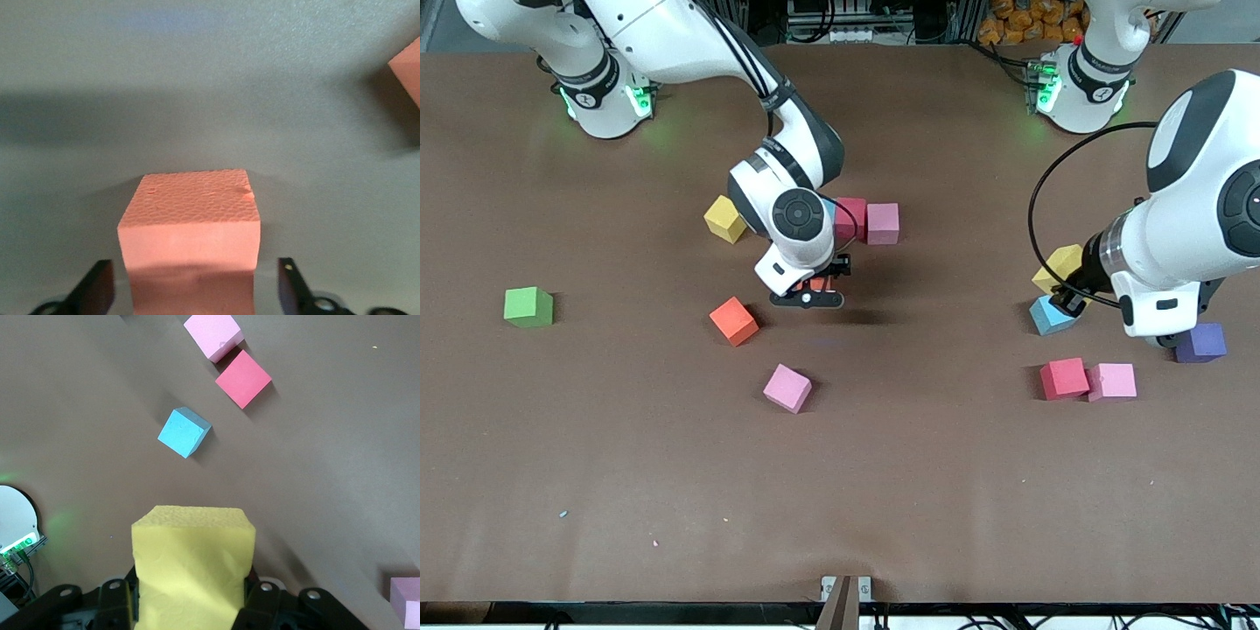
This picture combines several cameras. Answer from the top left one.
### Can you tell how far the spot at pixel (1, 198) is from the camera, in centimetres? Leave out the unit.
18.1

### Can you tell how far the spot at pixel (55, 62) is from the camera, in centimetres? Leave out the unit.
15.7

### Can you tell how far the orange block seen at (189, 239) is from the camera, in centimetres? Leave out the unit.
12.0

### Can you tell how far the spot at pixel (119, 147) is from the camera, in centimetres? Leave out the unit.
17.2

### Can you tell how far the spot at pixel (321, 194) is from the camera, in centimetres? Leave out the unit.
18.0

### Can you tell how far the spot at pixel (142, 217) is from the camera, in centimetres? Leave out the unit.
12.4

